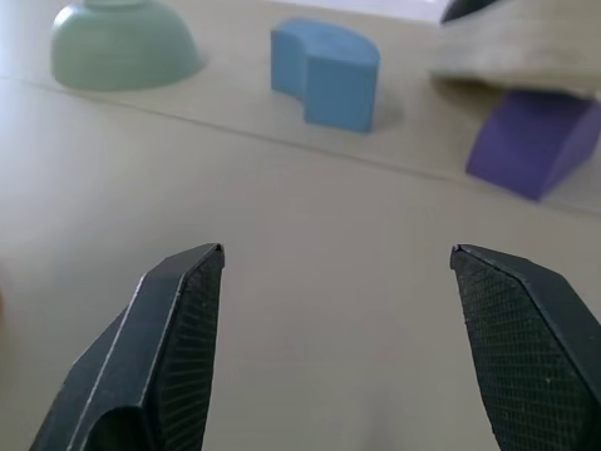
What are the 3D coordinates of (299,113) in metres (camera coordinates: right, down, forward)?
(-0.001, -0.084, 0.374)

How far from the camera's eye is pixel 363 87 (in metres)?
0.330

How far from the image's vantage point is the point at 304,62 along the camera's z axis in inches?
13.89

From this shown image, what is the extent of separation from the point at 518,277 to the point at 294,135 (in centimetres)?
28.0

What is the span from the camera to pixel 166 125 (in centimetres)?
35.6

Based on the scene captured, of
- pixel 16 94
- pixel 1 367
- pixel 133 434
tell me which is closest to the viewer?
pixel 133 434

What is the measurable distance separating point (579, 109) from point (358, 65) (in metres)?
0.132

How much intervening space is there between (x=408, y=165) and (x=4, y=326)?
0.782 feet

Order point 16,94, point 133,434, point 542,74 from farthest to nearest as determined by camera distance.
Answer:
point 16,94, point 542,74, point 133,434

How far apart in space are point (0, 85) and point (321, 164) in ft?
0.944

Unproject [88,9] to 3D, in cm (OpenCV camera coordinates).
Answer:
(-16.3, -16.7, 38.0)

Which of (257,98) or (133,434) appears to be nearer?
(133,434)

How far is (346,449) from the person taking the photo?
146 mm

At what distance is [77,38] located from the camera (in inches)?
14.91

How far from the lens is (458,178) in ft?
1.001

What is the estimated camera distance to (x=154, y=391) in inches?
2.32

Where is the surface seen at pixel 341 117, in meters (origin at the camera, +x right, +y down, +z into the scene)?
(0.028, -0.075, 0.345)

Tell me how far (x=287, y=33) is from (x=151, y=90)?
12.3 cm

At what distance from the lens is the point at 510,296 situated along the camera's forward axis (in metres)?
0.077

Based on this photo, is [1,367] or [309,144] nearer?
[1,367]

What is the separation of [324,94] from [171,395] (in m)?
0.298

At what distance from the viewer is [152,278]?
0.248 feet

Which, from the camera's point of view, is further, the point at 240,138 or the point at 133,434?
the point at 240,138
